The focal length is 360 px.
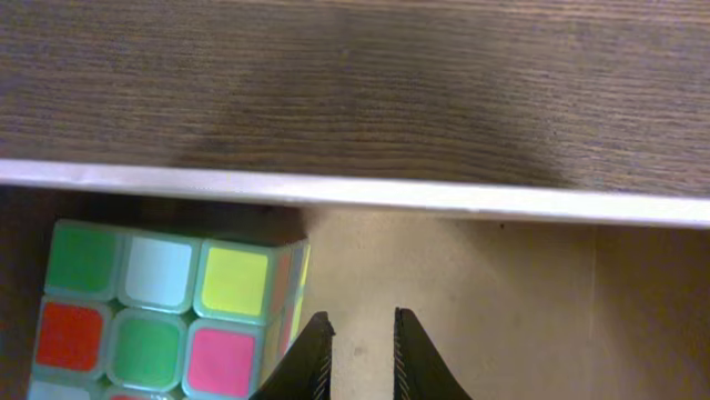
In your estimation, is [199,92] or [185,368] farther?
[199,92]

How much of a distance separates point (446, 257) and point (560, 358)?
5.9 cm

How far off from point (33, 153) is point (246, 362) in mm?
139

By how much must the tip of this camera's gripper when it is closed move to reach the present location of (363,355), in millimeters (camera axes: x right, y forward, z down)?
(5, 45, 26)

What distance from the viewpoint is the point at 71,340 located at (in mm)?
89

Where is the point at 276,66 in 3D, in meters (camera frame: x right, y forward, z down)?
(-0.031, 0.149, -0.055)

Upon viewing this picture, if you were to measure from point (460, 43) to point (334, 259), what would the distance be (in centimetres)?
10.1

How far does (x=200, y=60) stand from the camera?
0.492 ft

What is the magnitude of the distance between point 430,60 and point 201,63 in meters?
0.095

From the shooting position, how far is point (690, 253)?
13.8cm

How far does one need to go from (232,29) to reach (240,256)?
0.351ft

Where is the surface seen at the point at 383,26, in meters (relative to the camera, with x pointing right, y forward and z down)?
(0.013, 0.148, -0.071)

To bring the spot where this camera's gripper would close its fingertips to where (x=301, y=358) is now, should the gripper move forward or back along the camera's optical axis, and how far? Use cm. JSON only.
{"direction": "back", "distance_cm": 2.7}

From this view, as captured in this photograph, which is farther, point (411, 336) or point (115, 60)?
point (115, 60)

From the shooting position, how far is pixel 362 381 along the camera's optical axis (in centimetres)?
13.9

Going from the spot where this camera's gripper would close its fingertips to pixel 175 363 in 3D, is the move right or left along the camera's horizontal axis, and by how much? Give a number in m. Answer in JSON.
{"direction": "left", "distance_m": 0.043}

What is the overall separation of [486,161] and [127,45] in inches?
6.22

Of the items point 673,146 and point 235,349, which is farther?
point 673,146

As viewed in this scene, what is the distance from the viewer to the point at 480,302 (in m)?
0.140

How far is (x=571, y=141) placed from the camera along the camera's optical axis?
14.4 cm

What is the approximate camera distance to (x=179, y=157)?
0.149 meters

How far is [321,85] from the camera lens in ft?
0.484

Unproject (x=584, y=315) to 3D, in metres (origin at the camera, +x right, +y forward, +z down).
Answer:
(0.090, 0.138, 0.045)

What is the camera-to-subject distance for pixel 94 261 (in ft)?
0.309

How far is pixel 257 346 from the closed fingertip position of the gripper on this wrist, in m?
0.024
